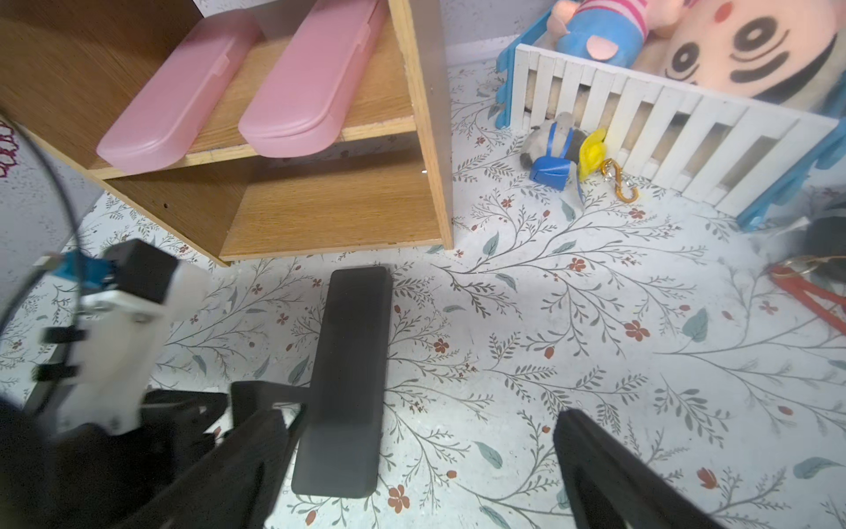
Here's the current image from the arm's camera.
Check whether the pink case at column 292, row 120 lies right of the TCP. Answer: nope
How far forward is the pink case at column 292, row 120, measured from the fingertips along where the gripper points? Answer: To be level with the pink case at column 292, row 120, the gripper must still advance 0.154 m.
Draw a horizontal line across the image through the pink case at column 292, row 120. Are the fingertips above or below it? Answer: The fingertips appear below the pink case at column 292, row 120 in the image.
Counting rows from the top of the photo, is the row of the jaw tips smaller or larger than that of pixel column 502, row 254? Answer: The row number is larger for the jaw tips.
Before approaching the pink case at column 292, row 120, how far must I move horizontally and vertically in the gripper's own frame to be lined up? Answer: To line the gripper up with the pink case at column 292, row 120 in its own frame, it should move 0.087 m to the left and 0.078 m up.
